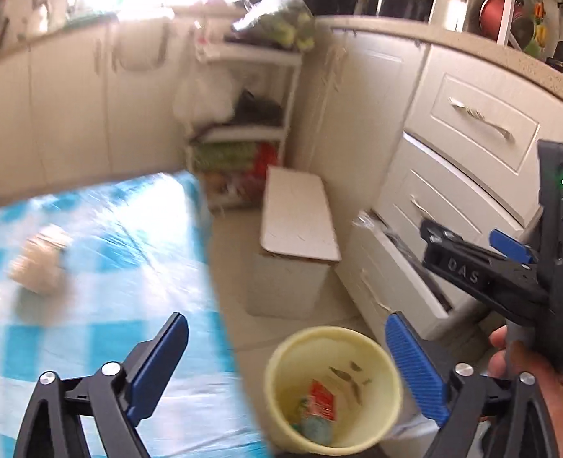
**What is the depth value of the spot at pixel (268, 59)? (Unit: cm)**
About 66.9 cm.

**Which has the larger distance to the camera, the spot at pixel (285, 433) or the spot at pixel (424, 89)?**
The spot at pixel (424, 89).

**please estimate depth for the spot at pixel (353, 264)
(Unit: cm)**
About 66.3 cm.

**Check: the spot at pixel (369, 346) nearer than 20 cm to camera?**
No.

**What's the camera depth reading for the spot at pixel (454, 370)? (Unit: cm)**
About 6.0 cm.

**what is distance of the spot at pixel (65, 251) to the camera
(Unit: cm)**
About 21.4 cm.

